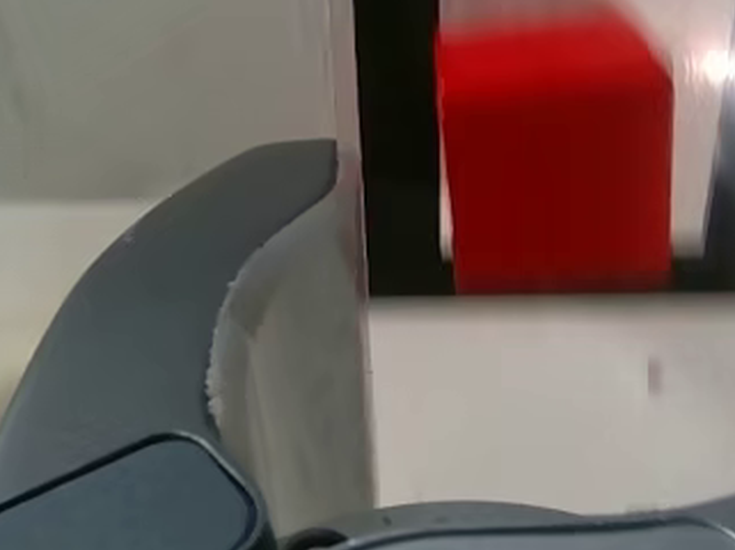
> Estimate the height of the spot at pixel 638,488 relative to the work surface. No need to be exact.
Around 0 mm.
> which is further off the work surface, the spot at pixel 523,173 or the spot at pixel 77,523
The spot at pixel 77,523.
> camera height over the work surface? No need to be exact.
Around 186 mm.
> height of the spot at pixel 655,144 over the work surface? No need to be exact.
Around 37 mm.
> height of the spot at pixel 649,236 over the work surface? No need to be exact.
Around 37 mm.
